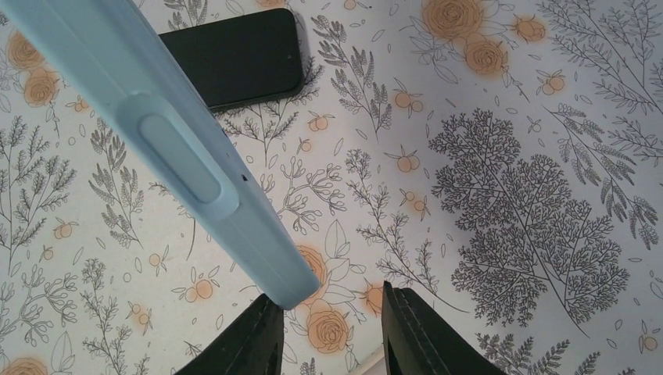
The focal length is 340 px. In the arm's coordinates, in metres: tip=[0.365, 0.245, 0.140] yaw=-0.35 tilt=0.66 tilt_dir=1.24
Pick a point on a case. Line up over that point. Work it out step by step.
Case: pixel (156, 141)
Where the gripper would land: (346, 284)
Gap right in the image ≈ -0.029 m
Gap up in the image ≈ 0.034 m
Image right, in the arm's axes = (cos(yaw), sin(yaw)) = (cos(-0.35), sin(-0.35)) = (0.939, -0.343)
Image up, in the arm's axes = (-sin(yaw), cos(yaw)) = (0.343, 0.939)
Move = gap right × image right + gap up × image up = -0.029 × (0.939, -0.343) + 0.034 × (0.343, 0.939) = (-0.016, 0.042) m
Goal = tip + move = (0.365, 0.245) + (-0.016, 0.042) = (0.349, 0.287) m
Length of the move = √((-0.016)² + 0.042²) = 0.045 m
Lined up to begin with (within 0.02 m)? 0.045 ≥ 0.02, so no
